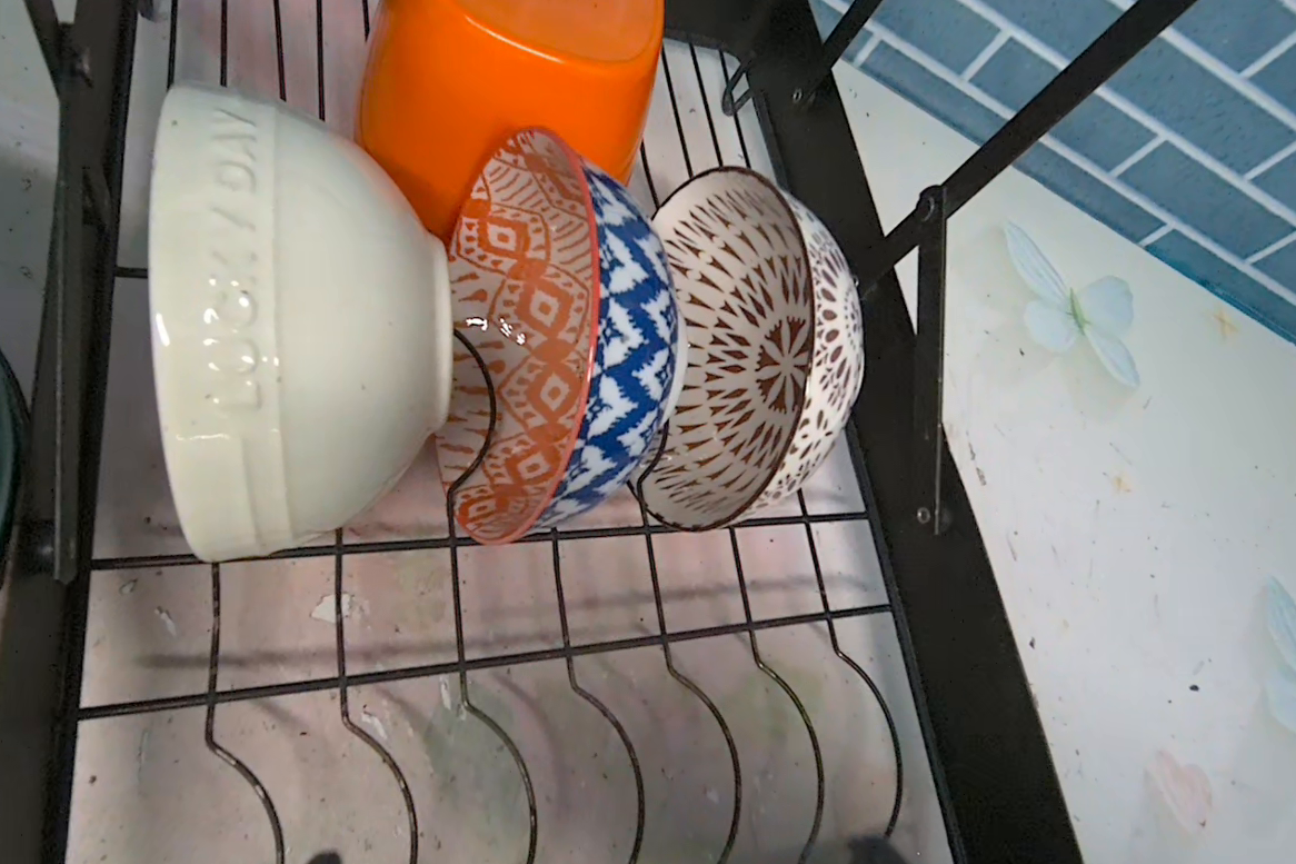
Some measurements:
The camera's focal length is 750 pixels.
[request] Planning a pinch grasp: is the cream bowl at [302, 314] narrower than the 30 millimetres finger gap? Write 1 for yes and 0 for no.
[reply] 0
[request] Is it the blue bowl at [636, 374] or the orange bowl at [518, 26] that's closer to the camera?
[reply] The blue bowl.
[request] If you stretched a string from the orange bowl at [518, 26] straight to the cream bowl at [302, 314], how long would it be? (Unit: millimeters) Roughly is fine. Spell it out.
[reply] One hundred twenty-two millimetres.
